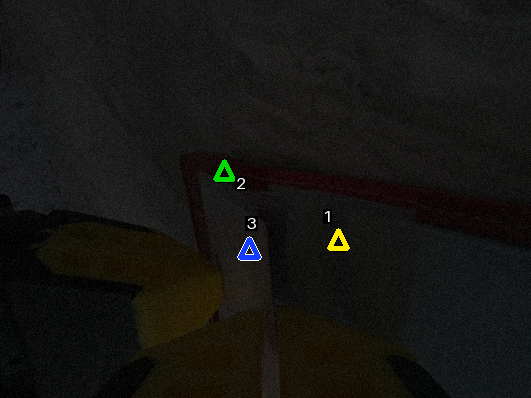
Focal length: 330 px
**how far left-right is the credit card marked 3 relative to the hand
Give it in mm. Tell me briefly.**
6 mm left to line up with the credit card marked 3.

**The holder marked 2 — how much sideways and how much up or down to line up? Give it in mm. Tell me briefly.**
The offset is 16 mm left and 33 mm up.

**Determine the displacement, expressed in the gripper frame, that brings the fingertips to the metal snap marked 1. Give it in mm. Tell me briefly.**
Head 17 mm right, 29 mm up and 2 mm back.

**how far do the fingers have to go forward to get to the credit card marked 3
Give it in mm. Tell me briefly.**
That'd be 16 mm.

